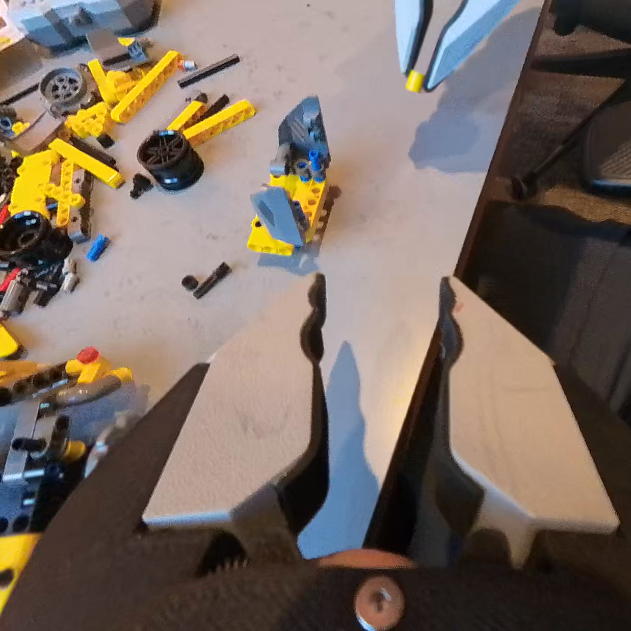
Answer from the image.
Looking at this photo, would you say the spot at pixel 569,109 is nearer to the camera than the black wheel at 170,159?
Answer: No.
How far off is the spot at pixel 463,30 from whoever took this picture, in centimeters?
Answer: 16.2
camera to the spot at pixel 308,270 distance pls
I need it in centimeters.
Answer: 21.6
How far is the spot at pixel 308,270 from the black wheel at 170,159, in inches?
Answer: 4.5
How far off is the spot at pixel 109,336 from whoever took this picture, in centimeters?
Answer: 23.4
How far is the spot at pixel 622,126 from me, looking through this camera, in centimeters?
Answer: 24.2
